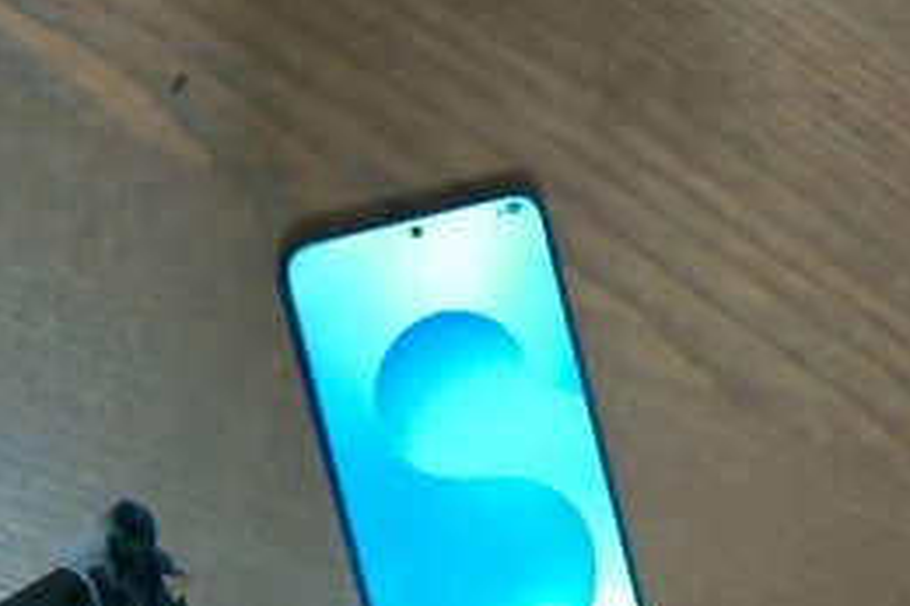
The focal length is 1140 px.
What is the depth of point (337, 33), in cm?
30.9
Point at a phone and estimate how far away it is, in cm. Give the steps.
Pixel: (425, 299)
Endpoints: (344, 526), (602, 461)
Size in the image = √((602 - 344)² + (526 - 461)²) = 266 px
Real size ≈ 7.2 cm
Depth = focal length × real size / size in the image = 1140 × 7.2 / 266 = 30.9 cm
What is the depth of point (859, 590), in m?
0.364
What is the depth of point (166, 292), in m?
0.287
